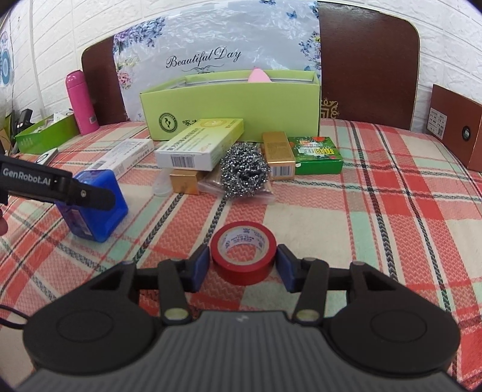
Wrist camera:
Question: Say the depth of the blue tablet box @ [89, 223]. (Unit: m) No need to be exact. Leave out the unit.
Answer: 0.17

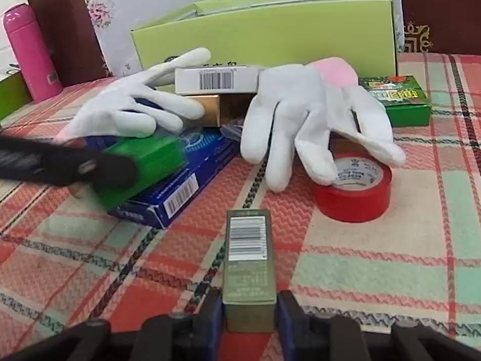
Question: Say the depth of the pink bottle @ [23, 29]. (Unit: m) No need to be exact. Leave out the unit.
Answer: 0.54

